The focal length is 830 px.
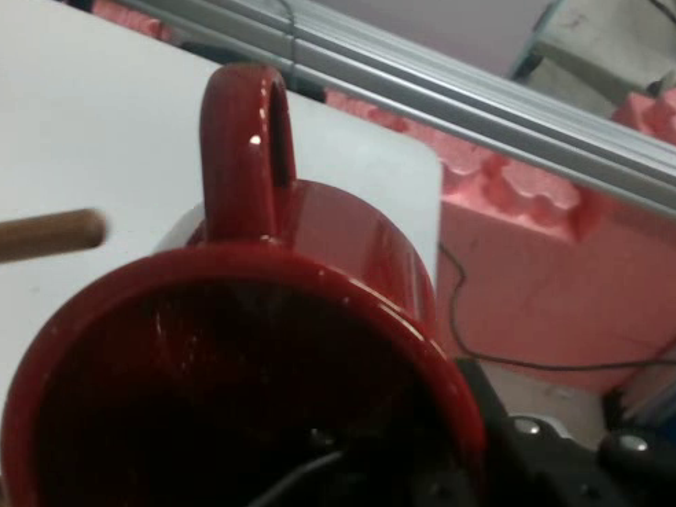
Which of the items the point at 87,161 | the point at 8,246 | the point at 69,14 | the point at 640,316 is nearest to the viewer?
the point at 8,246

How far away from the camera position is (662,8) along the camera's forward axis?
2896 mm

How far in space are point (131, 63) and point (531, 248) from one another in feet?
2.361

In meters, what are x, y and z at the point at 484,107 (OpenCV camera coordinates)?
(0.172, -0.172, 0.987)

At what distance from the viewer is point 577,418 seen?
150.5 centimetres

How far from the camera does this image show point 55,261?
552 millimetres

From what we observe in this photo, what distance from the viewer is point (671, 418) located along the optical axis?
1469 mm

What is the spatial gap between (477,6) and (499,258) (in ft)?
1.203

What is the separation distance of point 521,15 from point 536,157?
22.7 cm

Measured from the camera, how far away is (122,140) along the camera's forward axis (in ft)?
2.097

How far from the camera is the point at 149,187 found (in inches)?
24.35

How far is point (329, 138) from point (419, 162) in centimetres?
8.8

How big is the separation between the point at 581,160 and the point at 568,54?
1247 millimetres

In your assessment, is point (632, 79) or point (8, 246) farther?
point (632, 79)

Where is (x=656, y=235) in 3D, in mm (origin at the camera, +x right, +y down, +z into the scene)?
(448, -25, 1201)

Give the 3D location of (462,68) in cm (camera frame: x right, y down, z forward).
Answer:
(14.9, -22.3, 100.8)

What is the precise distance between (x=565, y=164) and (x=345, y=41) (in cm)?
32.1

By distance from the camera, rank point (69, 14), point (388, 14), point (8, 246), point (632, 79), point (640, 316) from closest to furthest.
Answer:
point (8, 246), point (69, 14), point (388, 14), point (640, 316), point (632, 79)

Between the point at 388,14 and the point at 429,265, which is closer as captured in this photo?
the point at 429,265

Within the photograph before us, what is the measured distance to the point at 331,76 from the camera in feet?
3.156

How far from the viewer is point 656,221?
118.0 cm

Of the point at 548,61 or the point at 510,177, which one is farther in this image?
the point at 548,61

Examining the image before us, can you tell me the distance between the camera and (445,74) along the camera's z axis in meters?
0.981
